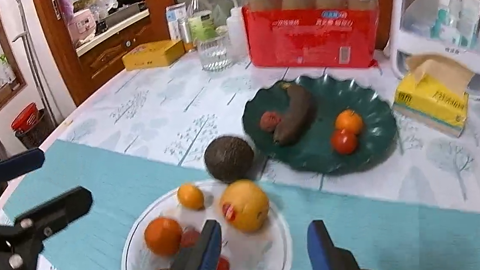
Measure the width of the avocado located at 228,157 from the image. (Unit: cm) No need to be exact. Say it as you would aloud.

Six centimetres.

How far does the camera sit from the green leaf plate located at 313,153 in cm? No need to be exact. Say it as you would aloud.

Thirty-six centimetres.

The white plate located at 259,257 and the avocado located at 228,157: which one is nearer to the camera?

The white plate.

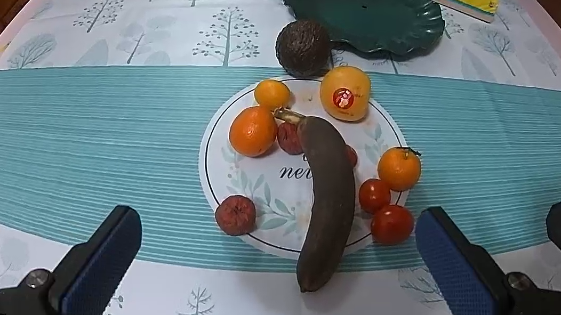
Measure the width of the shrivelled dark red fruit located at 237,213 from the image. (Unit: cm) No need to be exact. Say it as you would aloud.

Three centimetres.

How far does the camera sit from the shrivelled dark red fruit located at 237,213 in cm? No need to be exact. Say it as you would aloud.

Twenty-four centimetres.

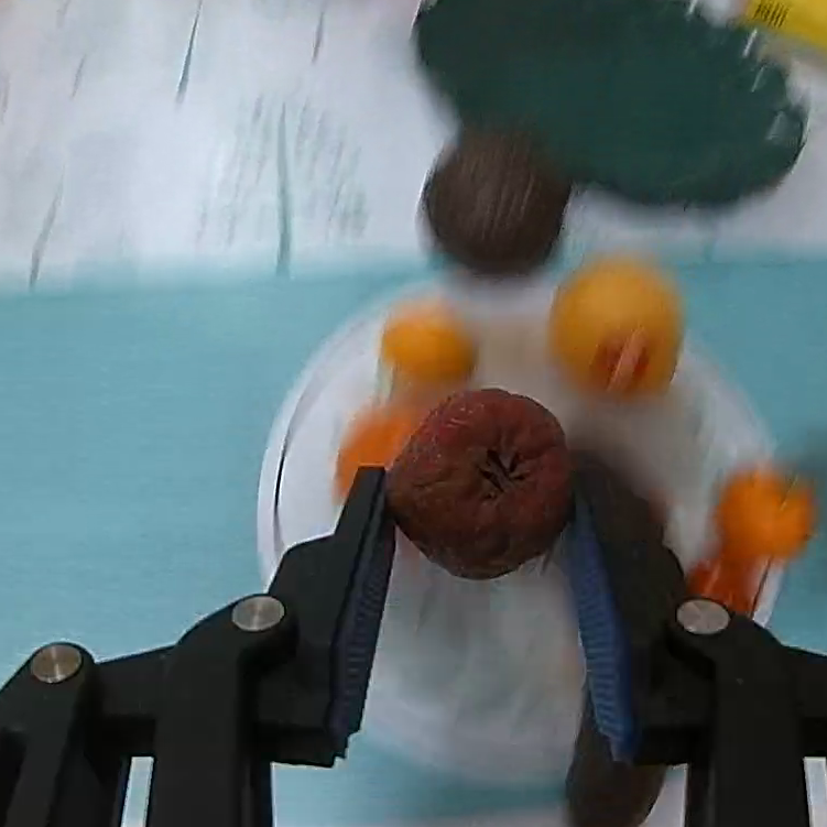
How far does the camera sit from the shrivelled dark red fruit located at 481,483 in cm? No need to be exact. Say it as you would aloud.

Eleven centimetres.

